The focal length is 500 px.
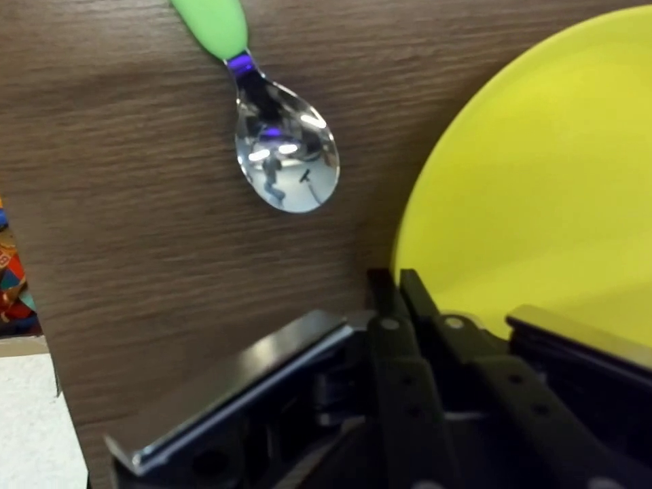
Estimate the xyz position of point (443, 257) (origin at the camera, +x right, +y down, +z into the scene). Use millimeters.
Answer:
(40, 5, 171)

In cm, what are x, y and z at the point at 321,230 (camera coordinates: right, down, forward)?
(-0.2, -0.5, 17.6)

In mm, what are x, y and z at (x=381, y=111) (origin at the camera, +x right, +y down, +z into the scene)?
(18, -44, 167)

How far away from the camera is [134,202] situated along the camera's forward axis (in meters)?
0.165

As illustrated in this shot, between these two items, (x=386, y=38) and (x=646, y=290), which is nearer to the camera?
(x=386, y=38)

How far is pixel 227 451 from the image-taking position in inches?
3.44

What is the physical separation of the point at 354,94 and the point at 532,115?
0.189 feet

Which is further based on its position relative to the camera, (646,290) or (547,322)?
(646,290)

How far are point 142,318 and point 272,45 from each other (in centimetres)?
10.4

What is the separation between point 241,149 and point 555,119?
10.2 centimetres

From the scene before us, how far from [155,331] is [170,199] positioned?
0.049 meters

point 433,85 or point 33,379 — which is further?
point 33,379

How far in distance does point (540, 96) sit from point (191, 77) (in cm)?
11.1

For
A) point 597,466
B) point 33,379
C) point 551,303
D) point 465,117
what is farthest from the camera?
point 33,379

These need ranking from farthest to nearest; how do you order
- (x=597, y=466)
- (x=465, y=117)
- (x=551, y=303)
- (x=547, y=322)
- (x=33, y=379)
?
(x=33, y=379) > (x=551, y=303) > (x=465, y=117) > (x=547, y=322) > (x=597, y=466)

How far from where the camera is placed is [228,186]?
0.549 feet

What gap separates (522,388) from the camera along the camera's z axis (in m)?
0.099

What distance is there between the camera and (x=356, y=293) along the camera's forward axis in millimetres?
185

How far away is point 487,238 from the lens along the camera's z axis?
17.2 centimetres

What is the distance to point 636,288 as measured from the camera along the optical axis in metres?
0.185

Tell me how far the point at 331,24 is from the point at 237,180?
0.058 metres

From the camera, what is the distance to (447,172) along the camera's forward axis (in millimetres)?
164

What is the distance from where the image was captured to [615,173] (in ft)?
0.565
